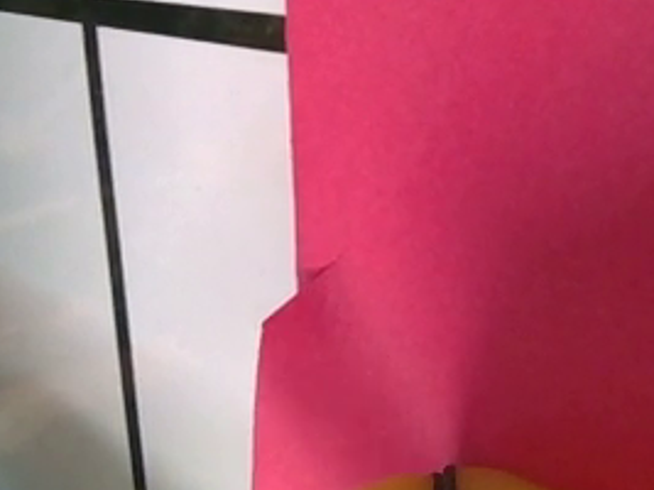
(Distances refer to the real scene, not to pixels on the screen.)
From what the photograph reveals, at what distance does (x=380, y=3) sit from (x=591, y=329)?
34mm

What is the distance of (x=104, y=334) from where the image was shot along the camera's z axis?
149 millimetres

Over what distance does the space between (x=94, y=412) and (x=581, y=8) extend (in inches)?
4.45

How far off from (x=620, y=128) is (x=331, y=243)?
0.122 ft

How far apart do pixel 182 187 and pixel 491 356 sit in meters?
0.051

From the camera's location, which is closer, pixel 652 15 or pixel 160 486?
pixel 652 15

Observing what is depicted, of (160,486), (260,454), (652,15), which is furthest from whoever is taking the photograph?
(160,486)

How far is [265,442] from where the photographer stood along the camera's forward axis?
11.8cm

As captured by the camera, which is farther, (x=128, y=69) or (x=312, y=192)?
(x=128, y=69)

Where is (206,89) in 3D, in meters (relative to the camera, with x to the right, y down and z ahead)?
(-0.014, -0.018, 0.113)

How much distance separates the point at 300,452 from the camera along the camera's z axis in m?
0.114

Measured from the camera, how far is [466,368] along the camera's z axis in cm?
9.0

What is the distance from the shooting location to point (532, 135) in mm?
77

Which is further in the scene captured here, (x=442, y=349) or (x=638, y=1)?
(x=442, y=349)

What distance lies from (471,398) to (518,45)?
3.3cm

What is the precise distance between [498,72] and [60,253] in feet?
0.308

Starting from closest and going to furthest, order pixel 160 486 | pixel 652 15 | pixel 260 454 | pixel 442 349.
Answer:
1. pixel 652 15
2. pixel 442 349
3. pixel 260 454
4. pixel 160 486

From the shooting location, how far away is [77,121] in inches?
5.44

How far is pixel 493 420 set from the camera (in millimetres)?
89

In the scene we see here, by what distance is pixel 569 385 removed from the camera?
8.1 centimetres

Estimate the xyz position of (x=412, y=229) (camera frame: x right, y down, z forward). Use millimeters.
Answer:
(8, -2, 90)

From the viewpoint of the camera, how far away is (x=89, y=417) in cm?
16.1

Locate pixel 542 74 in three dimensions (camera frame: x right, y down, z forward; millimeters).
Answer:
(17, -13, 75)
